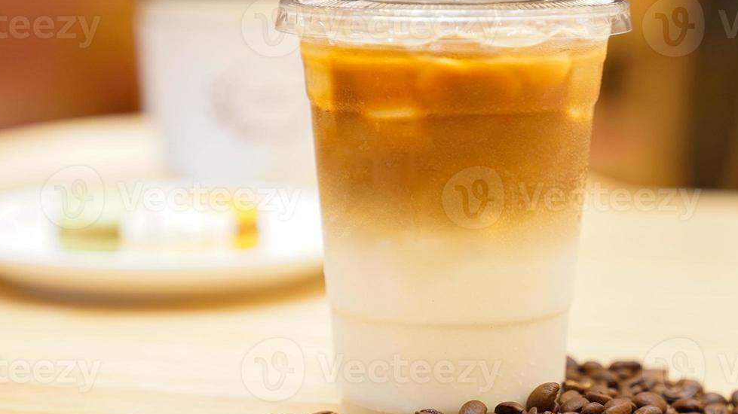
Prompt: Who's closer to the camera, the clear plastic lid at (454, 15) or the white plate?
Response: clear plastic lid

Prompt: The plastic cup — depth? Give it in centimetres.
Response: 50.5

